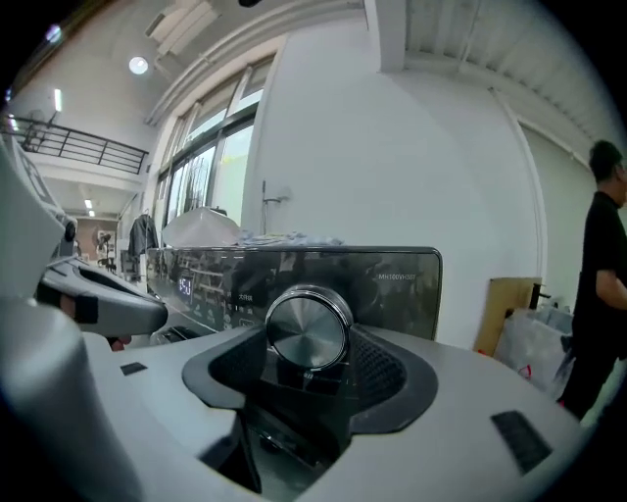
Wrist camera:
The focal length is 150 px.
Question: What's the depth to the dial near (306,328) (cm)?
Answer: 9.4 cm, roughly.

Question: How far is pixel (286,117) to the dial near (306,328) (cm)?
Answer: I get 139.9 cm.

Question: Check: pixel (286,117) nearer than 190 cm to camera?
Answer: Yep

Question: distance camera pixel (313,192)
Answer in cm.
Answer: Roughly 88.0 cm from the viewpoint.

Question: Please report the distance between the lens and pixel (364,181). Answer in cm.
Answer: Around 78.7 cm.

